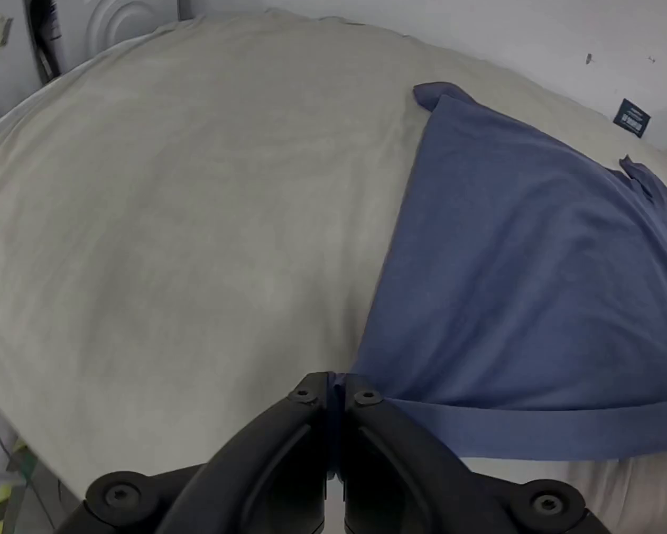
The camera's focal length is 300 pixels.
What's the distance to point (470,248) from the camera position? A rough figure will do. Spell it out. twenty-one centimetres
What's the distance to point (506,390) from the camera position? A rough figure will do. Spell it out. fifteen centimetres
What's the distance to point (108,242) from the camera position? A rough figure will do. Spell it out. eighteen centimetres
